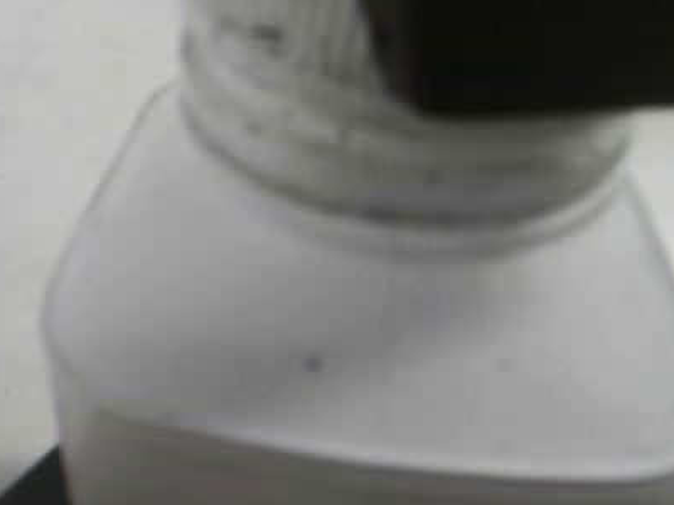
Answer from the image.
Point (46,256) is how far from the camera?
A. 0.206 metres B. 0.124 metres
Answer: A
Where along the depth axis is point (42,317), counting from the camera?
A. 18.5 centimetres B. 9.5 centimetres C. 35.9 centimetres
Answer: A
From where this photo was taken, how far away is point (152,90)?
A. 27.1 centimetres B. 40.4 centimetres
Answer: A
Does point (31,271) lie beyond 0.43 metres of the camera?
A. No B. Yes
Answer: A
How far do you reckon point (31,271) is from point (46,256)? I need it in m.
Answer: 0.006 metres
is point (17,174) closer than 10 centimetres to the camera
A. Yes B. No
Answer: B
